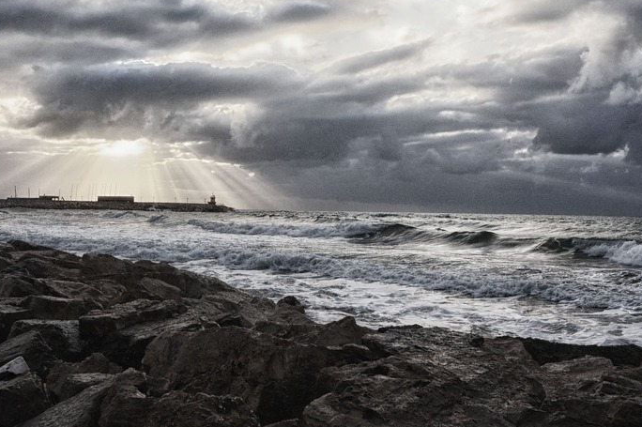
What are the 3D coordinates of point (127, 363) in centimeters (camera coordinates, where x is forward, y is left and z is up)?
(634, 182, -140)

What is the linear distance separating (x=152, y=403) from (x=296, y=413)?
3.85 feet

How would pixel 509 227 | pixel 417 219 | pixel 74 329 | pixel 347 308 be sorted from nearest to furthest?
1. pixel 74 329
2. pixel 347 308
3. pixel 509 227
4. pixel 417 219

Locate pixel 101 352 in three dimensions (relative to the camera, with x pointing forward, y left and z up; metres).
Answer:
(6.44, 2.10, -1.32)

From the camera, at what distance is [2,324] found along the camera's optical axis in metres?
6.69

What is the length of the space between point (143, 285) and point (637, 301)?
397 inches

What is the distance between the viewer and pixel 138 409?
13.0 feet

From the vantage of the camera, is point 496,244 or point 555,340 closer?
point 555,340

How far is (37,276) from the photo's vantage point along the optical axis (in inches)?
438

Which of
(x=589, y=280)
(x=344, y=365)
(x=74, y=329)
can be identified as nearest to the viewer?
(x=344, y=365)

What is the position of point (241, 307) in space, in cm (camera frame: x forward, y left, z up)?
(870, 103, -120)

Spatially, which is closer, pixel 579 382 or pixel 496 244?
pixel 579 382

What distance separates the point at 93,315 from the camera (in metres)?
6.77

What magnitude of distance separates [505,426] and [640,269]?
1899cm

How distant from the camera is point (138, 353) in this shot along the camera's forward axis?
633 cm

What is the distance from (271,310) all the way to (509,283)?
8.73 metres

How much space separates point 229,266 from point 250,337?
16.0 metres

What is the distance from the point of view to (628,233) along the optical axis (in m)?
44.9

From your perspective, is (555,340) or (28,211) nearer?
(555,340)

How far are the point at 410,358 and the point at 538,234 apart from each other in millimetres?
35300

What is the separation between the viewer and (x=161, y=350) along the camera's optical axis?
5.77m

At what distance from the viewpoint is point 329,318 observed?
11.4 meters

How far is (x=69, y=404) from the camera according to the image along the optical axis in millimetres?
4338
